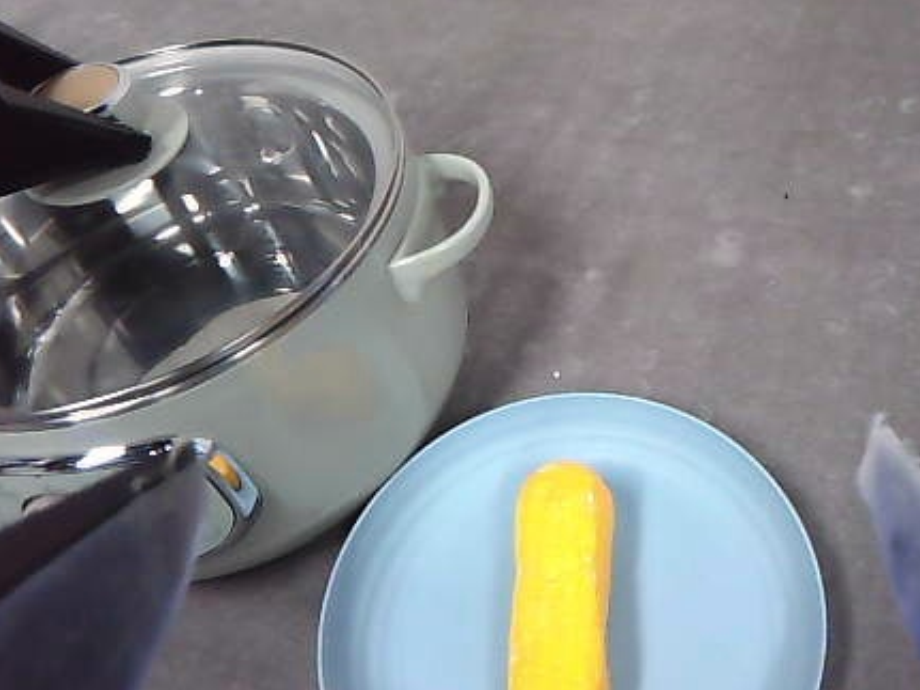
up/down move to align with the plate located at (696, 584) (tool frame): Down 18.9 centimeters
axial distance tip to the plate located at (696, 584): 21.0 centimeters
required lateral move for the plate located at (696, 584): Right
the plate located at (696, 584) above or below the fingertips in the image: Below
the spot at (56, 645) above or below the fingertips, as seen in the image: Below
